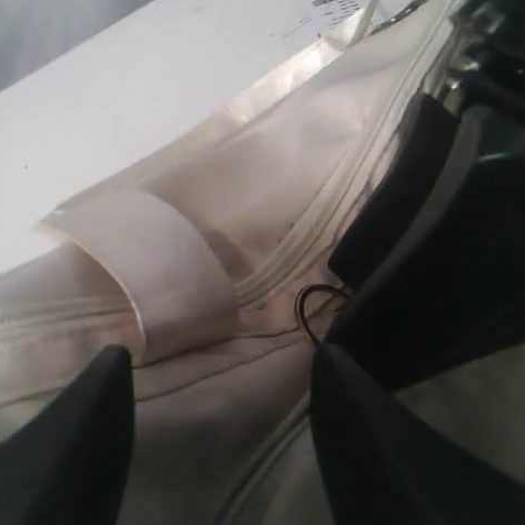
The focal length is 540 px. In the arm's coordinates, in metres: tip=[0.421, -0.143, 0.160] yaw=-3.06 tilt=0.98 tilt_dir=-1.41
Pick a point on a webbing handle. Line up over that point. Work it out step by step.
Webbing handle: pixel (176, 274)
Spot straight below the gripper: (254, 501)
Error right in the picture ≈ -0.013 m
Error up in the picture ≈ 0.036 m
Picture right, in the arm's axes = (cos(yaw), sin(yaw)) = (cos(-3.06), sin(-3.06)) = (-0.997, -0.082)
Picture up, in the arm's axes = (-sin(yaw), cos(yaw)) = (0.082, -0.997)
Move = error right × picture right + error up × picture up = -0.013 × (-0.997, -0.082) + 0.036 × (0.082, -0.997) = (0.016, -0.035) m
New position = tip + move = (0.421, -0.143) + (0.016, -0.035) = (0.437, -0.178) m
Length of the move = √(0.016² + (-0.035)²) = 0.038 m
Already lined up (within 0.02 m)? 0.038 ≥ 0.02, so no
